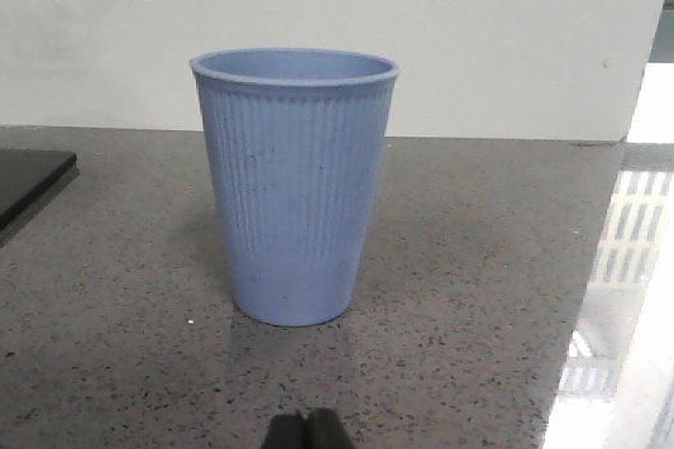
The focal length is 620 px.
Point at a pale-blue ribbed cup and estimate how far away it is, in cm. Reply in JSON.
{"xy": [294, 190], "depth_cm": 23.5}
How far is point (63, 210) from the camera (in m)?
0.390
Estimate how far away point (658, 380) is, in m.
0.251
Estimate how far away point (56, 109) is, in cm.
55.4
